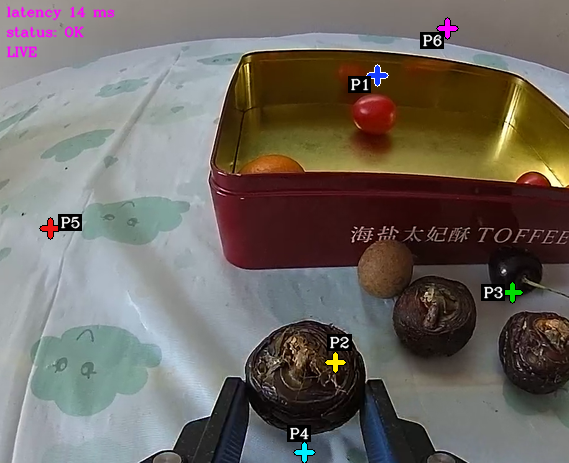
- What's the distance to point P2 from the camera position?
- ~10.8 cm
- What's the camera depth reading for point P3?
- ~15.5 cm
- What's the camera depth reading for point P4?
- ~11.5 cm
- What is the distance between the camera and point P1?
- ~28.7 cm
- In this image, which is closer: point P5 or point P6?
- point P5
